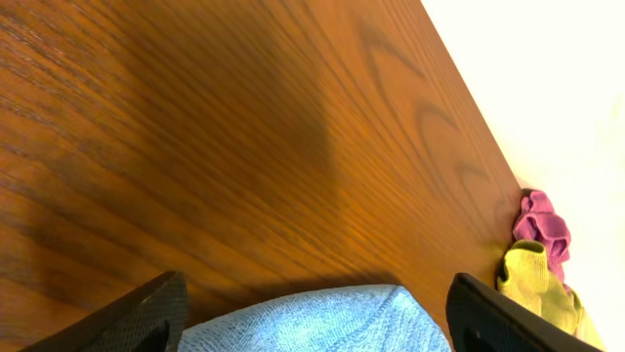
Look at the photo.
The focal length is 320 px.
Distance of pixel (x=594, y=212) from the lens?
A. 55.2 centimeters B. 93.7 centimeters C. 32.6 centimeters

A

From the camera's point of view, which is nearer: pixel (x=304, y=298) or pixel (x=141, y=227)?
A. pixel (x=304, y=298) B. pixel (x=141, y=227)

B

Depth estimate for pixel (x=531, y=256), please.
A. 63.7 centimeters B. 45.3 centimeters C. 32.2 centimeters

B

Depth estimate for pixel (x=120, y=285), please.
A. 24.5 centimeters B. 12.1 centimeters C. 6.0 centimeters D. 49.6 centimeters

B

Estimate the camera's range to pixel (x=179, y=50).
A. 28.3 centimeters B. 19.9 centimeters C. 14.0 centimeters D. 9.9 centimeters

C

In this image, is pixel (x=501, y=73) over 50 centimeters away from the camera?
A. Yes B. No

B

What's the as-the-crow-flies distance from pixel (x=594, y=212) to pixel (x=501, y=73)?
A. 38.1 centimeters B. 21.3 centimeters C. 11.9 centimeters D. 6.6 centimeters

A

